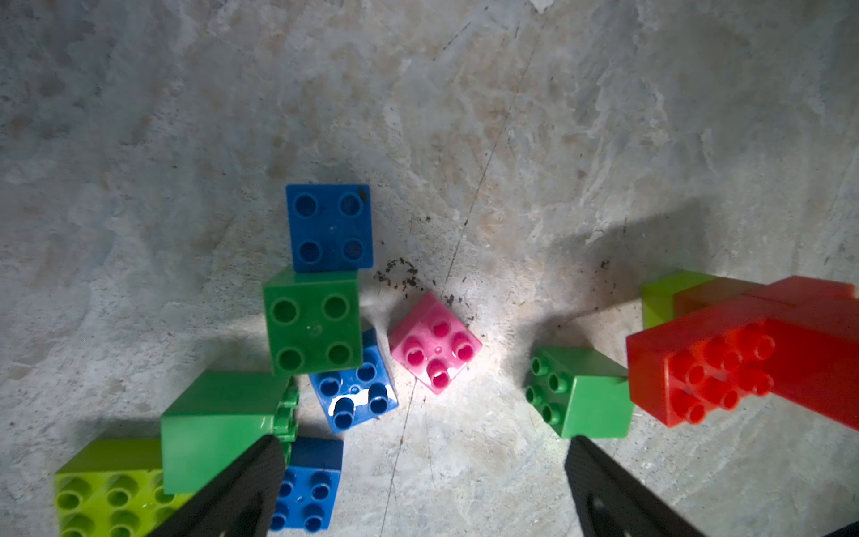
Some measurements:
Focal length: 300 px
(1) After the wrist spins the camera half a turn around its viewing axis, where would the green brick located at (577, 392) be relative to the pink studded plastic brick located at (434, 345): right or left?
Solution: left
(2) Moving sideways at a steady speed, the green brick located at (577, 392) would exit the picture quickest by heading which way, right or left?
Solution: right
